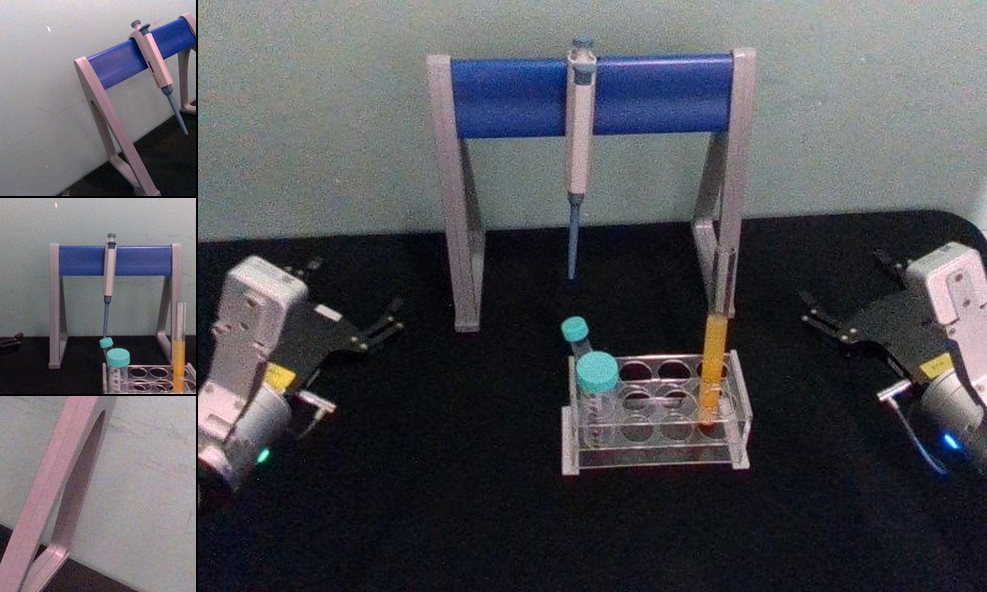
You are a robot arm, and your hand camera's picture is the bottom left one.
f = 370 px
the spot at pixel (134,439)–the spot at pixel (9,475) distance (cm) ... 16
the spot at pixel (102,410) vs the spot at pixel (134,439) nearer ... spot at pixel (102,410)
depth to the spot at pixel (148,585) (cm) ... 43
